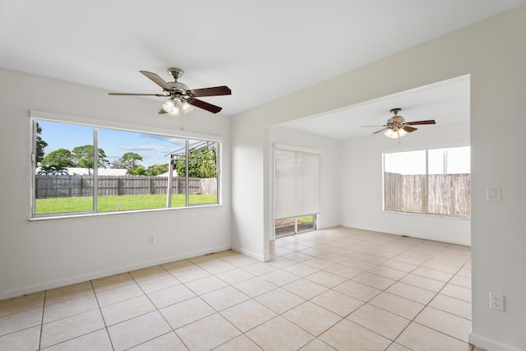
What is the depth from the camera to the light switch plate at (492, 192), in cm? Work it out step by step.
Edge pixels: (493, 185), (493, 200)
True size across the line of sight ≈ 12.4 cm
Apparent size = 200 - 185 = 15 px
Focal length ≈ 240 px
Depth = focal length · true size / apparent size = 240 · 12.4 / 15 = 198.4 cm
